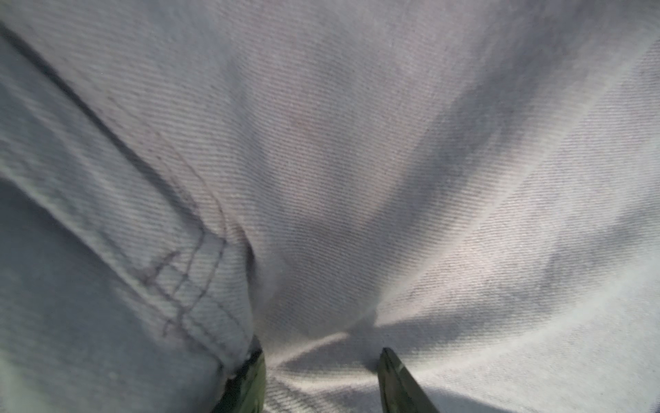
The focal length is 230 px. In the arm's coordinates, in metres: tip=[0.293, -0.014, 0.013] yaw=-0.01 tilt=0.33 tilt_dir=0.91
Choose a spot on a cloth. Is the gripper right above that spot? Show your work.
Cloth: pixel (340, 178)
Going straight down, the gripper lands at: (317, 347)
Error right in the image ≈ 0.008 m
Error up in the image ≈ 0.066 m
Image right, in the arm's axes = (cos(yaw), sin(yaw)) = (cos(-0.01), sin(-0.01)) = (1.000, -0.010)
Image up, in the arm's axes = (-sin(yaw), cos(yaw)) = (0.010, 1.000)
Move = error right · image right + error up · image up = 0.008 · (1.000, -0.010) + 0.066 · (0.010, 1.000) = (0.009, 0.066) m
Target = tip + move = (0.293, -0.014) + (0.009, 0.066) = (0.302, 0.052) m
Length of the move = √(0.009² + 0.066²) = 0.067 m
Lined up (within 0.02 m)? 0.067 ≥ 0.02, so no
